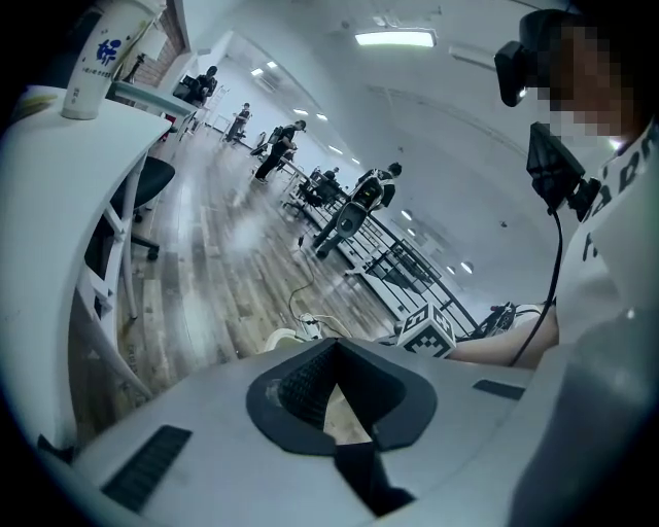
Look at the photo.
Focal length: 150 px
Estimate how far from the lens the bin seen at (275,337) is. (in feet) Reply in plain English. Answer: Somewhere near 1.5 feet.
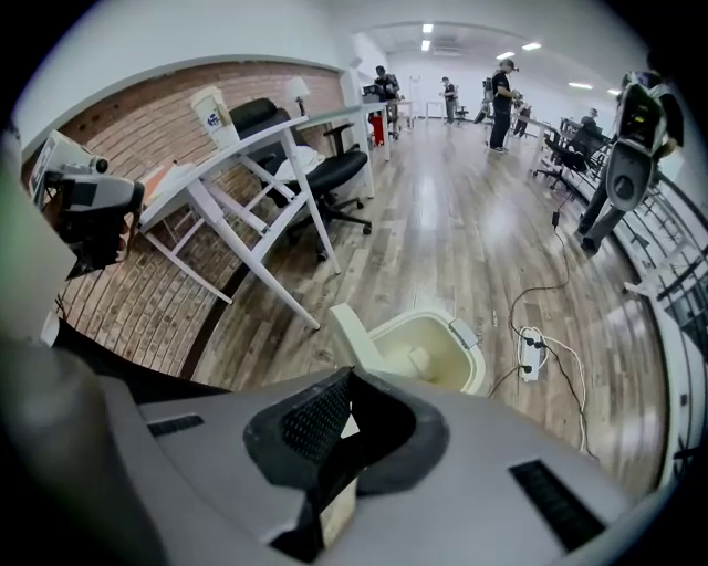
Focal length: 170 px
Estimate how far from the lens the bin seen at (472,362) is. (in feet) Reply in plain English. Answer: Somewhere near 0.9 feet.
